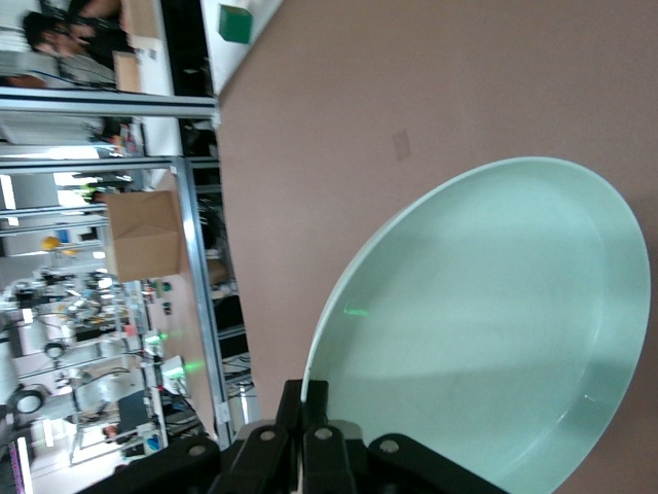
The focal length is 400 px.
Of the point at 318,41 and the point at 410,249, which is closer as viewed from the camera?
the point at 410,249

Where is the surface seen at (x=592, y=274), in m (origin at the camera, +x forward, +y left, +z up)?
(0.182, -0.120, -0.010)

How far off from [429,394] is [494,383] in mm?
36

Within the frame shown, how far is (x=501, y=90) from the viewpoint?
1.029ft

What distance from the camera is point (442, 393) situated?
0.18 meters

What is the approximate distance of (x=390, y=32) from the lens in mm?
411

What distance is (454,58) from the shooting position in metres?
0.35

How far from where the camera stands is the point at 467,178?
135 mm

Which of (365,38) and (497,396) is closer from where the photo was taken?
(497,396)

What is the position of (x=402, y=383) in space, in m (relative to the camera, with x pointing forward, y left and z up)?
(0.168, -0.030, -0.056)

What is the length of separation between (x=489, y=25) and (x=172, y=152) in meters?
1.56

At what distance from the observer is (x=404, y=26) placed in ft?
1.29

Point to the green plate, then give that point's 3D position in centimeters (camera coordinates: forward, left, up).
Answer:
(483, 329), at (17.6, -6.7, -3.5)

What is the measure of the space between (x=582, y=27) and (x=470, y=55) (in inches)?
3.56

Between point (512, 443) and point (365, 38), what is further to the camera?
point (365, 38)

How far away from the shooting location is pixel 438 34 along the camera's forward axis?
358 mm

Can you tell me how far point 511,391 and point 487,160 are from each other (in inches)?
8.15

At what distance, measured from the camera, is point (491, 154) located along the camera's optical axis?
1.079ft
